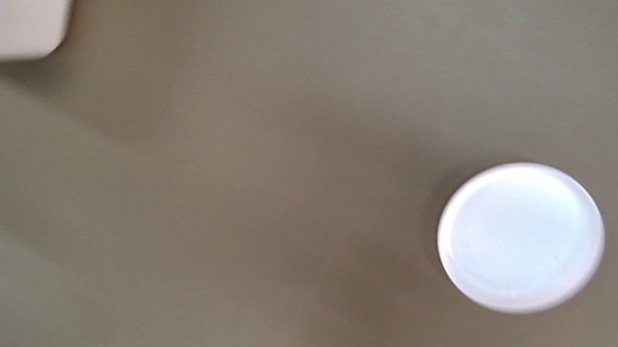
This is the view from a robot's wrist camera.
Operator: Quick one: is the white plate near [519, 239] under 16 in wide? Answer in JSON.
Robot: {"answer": true}
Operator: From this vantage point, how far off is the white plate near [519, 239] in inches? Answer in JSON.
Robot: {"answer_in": 21.6}
